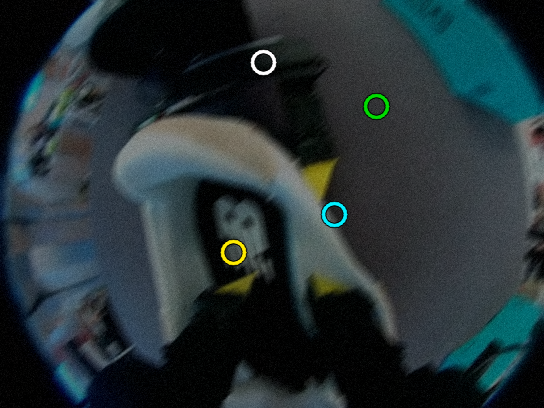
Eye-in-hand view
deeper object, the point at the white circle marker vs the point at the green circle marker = The point at the green circle marker.
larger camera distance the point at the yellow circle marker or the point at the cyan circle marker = The point at the cyan circle marker.
